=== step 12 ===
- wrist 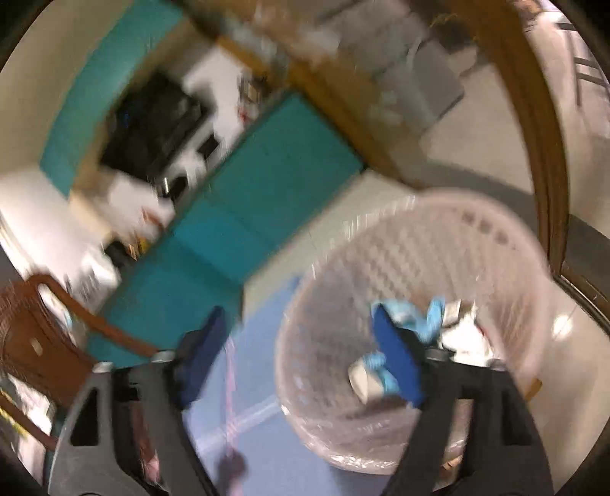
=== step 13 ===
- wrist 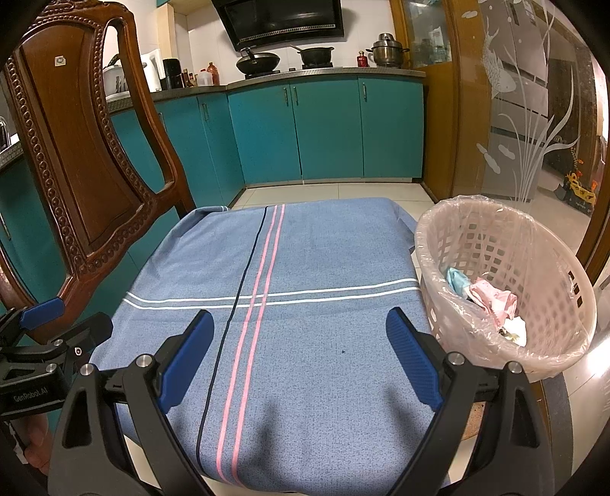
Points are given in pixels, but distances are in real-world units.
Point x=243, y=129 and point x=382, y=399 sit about 1.61 metres from each other.
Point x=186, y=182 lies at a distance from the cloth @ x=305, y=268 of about 0.32 metres.
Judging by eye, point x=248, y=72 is 1.30 metres from the camera.
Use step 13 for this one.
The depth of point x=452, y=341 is 0.16 metres.
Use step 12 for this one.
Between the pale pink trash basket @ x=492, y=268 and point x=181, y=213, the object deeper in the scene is point x=181, y=213.
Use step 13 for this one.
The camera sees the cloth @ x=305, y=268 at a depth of 0.29 metres.
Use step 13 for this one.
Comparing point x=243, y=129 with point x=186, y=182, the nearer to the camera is point x=186, y=182.
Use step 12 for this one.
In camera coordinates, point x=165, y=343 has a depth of 0.89 metres.
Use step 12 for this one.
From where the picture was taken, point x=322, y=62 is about 0.66 metres away.
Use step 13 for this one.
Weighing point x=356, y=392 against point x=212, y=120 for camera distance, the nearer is point x=356, y=392.
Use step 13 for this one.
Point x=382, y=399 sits 0.15 metres from the camera.
